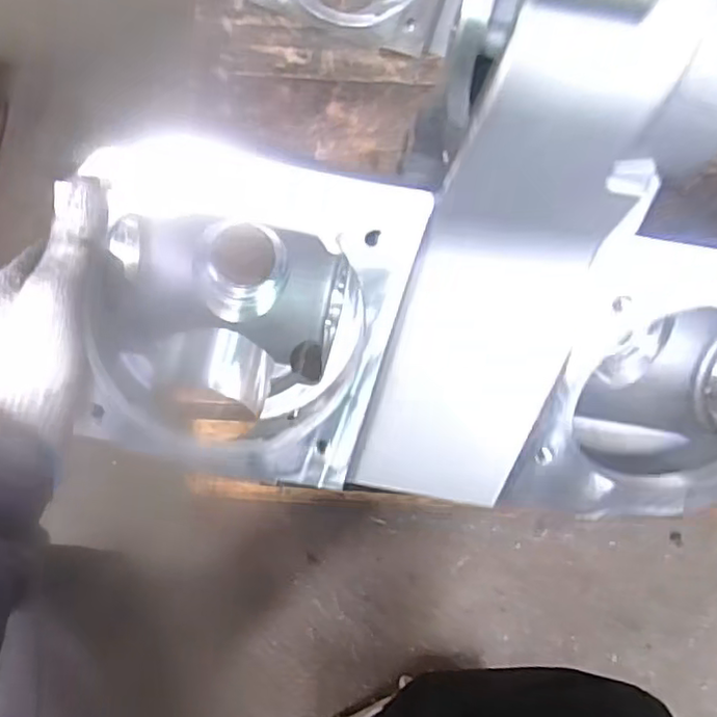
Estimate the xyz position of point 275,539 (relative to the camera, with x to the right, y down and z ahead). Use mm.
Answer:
(-122, 270, 923)

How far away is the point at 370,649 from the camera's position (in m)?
0.917

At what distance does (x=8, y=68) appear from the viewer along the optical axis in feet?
4.140

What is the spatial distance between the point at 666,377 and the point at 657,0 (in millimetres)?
316

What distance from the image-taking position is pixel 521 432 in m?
0.427

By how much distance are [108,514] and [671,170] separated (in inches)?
30.70

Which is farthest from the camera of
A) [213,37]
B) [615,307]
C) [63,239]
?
[213,37]

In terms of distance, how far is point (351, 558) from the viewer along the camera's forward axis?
94.1 cm

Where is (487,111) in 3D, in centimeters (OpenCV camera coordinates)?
(4.8, -9.6, 30.6)

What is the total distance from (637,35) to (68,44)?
5.028 feet

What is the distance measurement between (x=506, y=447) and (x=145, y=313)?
10.71 inches

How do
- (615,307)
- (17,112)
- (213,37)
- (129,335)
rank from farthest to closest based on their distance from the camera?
(17,112) → (213,37) → (129,335) → (615,307)

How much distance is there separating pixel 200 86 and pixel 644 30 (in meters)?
0.497

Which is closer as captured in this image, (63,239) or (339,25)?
(63,239)

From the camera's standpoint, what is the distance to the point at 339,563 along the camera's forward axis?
936mm

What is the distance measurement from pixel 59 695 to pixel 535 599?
0.756 meters

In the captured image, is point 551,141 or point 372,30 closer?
point 551,141

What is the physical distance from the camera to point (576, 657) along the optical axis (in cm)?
96.3

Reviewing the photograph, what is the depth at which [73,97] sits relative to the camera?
1320 mm

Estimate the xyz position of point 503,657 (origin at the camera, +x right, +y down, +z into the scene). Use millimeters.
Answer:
(209, 444, 952)

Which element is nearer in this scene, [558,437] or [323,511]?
[558,437]

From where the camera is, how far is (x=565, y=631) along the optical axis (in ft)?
3.197

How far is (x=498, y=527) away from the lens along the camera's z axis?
3.305ft
